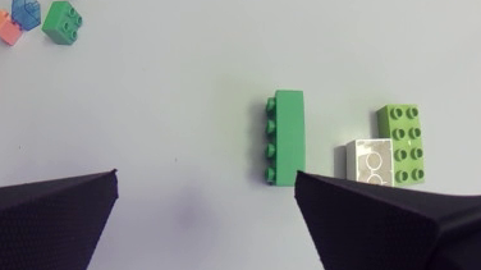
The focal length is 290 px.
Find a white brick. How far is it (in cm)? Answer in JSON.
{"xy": [370, 161], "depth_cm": 18.0}
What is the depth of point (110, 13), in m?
0.257
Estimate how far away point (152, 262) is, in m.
0.193
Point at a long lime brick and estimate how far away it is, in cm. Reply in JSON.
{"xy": [404, 141], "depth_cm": 18.2}
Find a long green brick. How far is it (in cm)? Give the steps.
Location: (289, 135)
Opposite edges: (285, 90), (285, 186)
Span in pixels = 186 − 90 = 96 px
Physical span ≈ 6.2 cm
Distance from the camera = focal length × physical span / span in pixels = 290 × 6.2 / 96 = 18.7 cm
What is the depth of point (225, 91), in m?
0.225
